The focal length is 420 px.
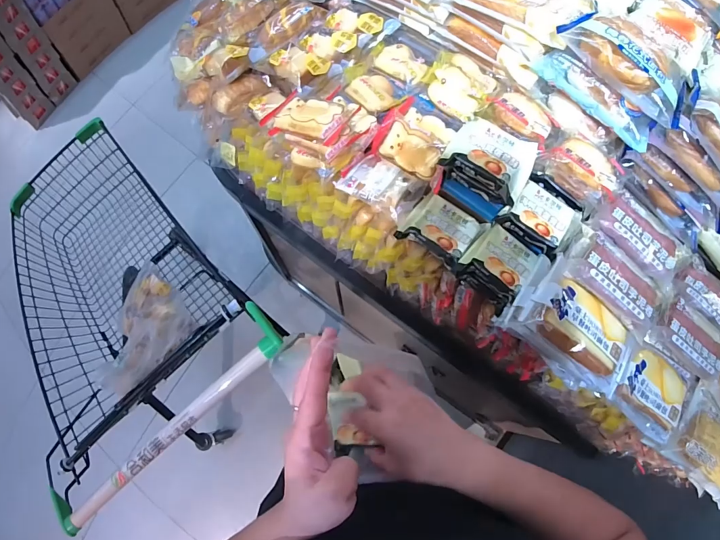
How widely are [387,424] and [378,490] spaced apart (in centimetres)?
24.8

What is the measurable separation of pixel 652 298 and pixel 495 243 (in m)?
0.20

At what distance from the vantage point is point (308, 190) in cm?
53.8

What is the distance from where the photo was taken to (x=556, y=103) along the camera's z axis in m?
0.47

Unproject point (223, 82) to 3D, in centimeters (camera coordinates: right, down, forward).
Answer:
(-20.2, -26.9, 53.0)

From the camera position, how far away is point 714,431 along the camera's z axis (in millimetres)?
355

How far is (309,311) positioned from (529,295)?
110.6cm

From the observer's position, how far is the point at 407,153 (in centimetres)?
50.1

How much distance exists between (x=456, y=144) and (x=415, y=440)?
1.083ft

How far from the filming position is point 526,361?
0.52 metres

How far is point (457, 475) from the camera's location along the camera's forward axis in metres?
0.33

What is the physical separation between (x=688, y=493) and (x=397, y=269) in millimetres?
582

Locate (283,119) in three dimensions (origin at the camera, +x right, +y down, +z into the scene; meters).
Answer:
(-0.093, -0.178, 0.464)

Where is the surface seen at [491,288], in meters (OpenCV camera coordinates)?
(0.159, 0.022, 0.486)

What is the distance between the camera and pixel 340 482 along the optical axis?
28.2 cm

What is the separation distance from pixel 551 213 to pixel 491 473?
0.32 m

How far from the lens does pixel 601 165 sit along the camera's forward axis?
41.2cm

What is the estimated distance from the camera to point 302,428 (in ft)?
0.96
